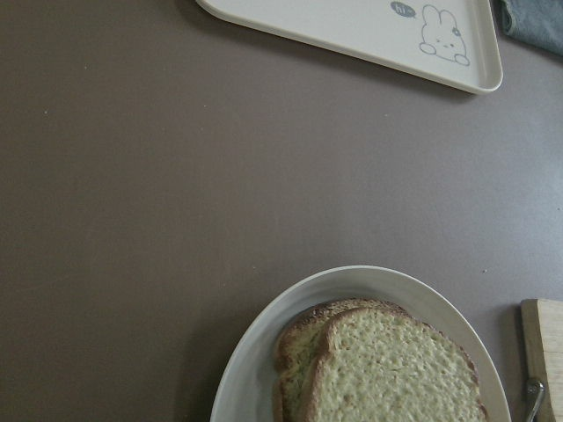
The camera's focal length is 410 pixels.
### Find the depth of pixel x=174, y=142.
About 0.268 metres from the camera.

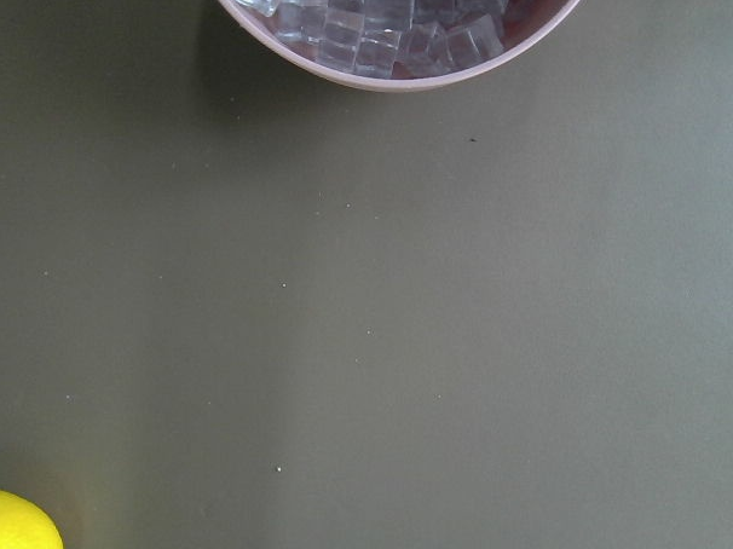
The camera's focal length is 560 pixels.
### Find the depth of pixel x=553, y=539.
About 0.357 metres from the camera.

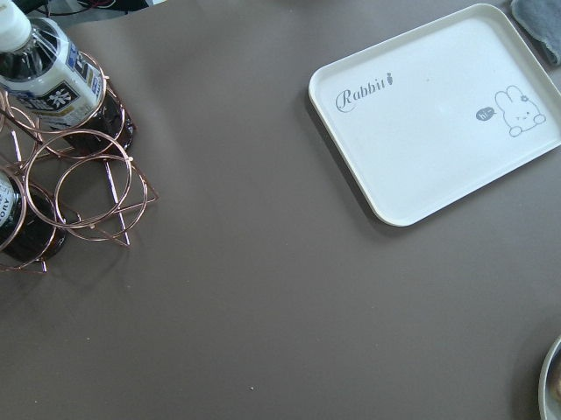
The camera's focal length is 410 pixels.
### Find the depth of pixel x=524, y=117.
About 0.534 metres from the camera.

